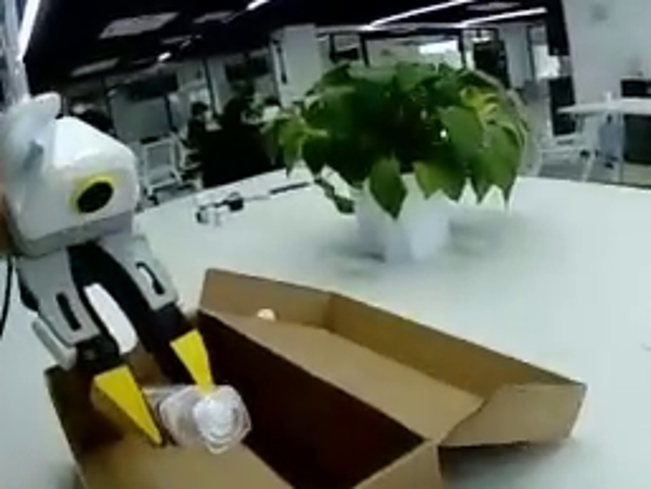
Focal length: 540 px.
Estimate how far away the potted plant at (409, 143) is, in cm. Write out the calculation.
Physical span ≈ 23.4 cm
Edge pixels: (343, 67), (458, 199)
Span in pixels = √((458 − 343)² + (199 − 67)²) = 175 px
Distance from the camera = focal length × physical span ÷ span in pixels = 540 × 23.4 ÷ 175 = 72.2 cm
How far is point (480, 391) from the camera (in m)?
0.408
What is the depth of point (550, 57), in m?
5.158
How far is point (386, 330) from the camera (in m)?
0.501
